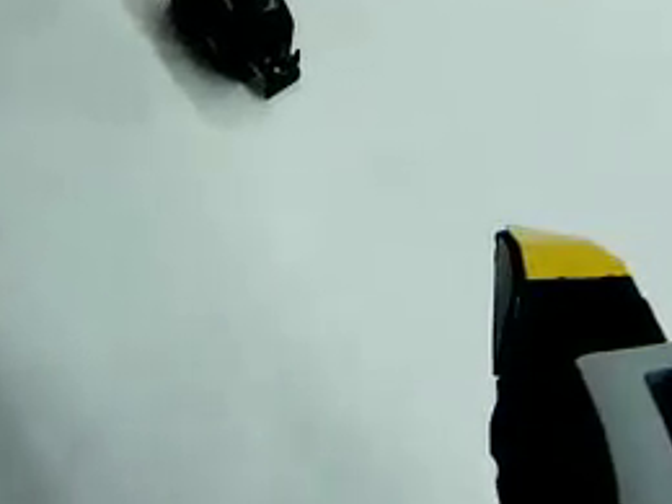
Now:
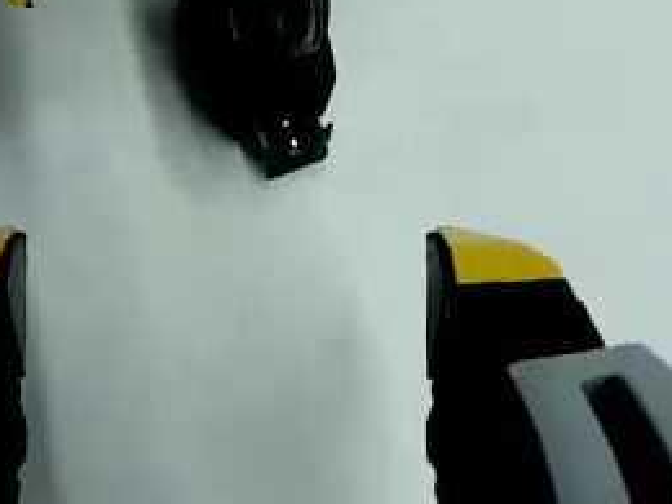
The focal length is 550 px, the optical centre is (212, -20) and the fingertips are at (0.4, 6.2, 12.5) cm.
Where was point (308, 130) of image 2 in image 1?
[284, 60]
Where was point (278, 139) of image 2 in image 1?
[266, 70]
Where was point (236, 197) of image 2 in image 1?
[245, 116]
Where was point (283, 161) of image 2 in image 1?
[273, 84]
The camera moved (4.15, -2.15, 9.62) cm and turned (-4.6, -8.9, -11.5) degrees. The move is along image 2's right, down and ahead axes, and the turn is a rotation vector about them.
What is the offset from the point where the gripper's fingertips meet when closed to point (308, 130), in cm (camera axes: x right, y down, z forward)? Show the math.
Match in image 1: (284, 60)
Lens distortion: small
With the camera's turn undone = (284, 60) rotated by (4.6, 8.9, 11.5) degrees = (358, 39)
Parallax in y = 39 - 130 = -91 px
Pixels from centre = 39 - (-20) = 59 px
Depth = (focal length * move down - pixels from centre * move ahead) / parallax = (550 * (-2.15) - 59 * 9.62) / (-91) = (-1182.5 - 567.58) / (-91) = -1750.08 / (-91) = 19.2 cm
Right of the camera: about 3.5 cm
Down from the camera: about 5.4 cm
From the fingertips = (right, down, depth) - fingertips = (3.5, 5.4, 19.2) - (0.4, 6.2, 12.5) = (3.1, -0.8, 6.7) cm
Would closing now pinch that exact spot? no
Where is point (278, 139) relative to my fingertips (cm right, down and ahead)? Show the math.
Match in image 1: (266, 70)
Lens distortion: small
With the camera's turn undone = (266, 70) rotated by (4.6, 8.9, 11.5) degrees = (338, 45)
Parallax in y = 45 - 139 = -94 px
Pixels from centre = 45 - (-20) = 65 px
Depth = (focal length * move down - pixels from centre * move ahead) / parallax = (550 * (-2.15) - 65 * 9.62) / (-94) = (-1182.5 - 625.3) / (-94) = -1807.8 / (-94) = 19.2 cm
Right of the camera: about 2.4 cm
Down from the camera: about 5.7 cm
From the fingertips = (right, down, depth) - fingertips = (2.4, 5.7, 19.2) - (0.4, 6.2, 12.5) = (2.0, -0.5, 6.7) cm
Would closing now pinch that exact spot? no
